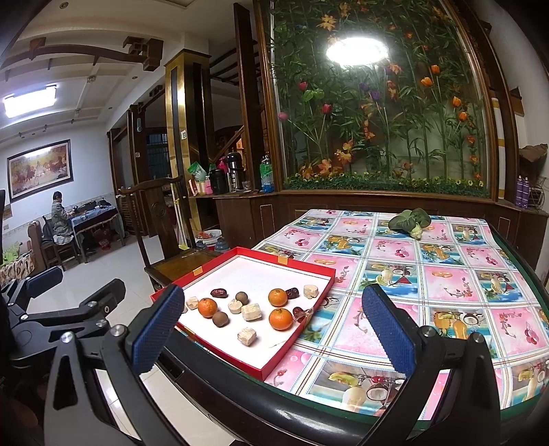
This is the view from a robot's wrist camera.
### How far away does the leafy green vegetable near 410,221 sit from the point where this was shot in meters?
0.545

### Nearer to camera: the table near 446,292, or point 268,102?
table near 446,292

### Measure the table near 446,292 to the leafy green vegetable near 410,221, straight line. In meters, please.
0.303

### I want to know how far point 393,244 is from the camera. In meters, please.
0.531

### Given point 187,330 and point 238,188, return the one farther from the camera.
point 238,188

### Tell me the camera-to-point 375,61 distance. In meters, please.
1.056

